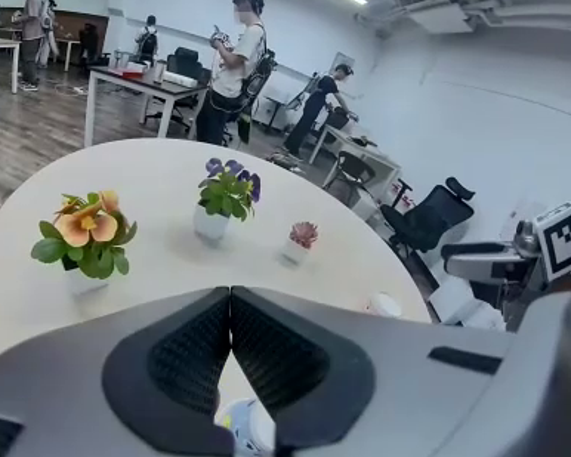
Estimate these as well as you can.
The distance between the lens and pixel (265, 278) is 41.2 centimeters.
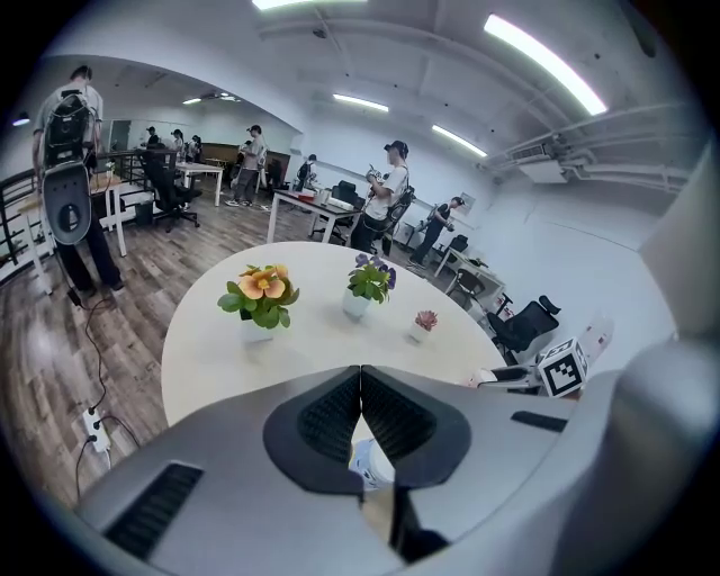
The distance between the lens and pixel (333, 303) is 44.1 centimeters.
